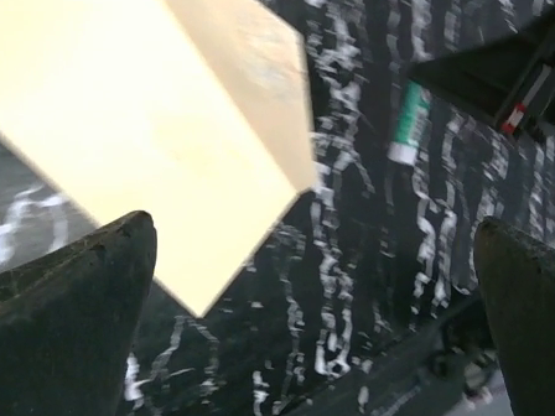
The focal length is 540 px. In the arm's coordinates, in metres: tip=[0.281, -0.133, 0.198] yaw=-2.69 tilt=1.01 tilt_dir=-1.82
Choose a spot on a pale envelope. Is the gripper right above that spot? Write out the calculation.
Pale envelope: at (117, 60)
Spot straight below the gripper: (63, 148)
Offset right in the image ≈ 0.032 m
Offset up in the image ≈ 0.045 m
Image right, in the arm's axes = (cos(yaw), sin(yaw)) = (cos(-2.69), sin(-2.69)) = (-0.900, -0.436)
Image up, in the arm's axes = (-sin(yaw), cos(yaw)) = (0.436, -0.900)
Move = offset right · image right + offset up · image up = 0.032 · (-0.900, -0.436) + 0.045 · (0.436, -0.900) = (-0.009, -0.054) m
Target = tip + move = (0.281, -0.133) + (-0.009, -0.054) = (0.272, -0.187) m
Length of the move = √((-0.009)² + (-0.054)²) = 0.055 m
Lined up (within 0.02 m)? 0.055 ≥ 0.02, so no
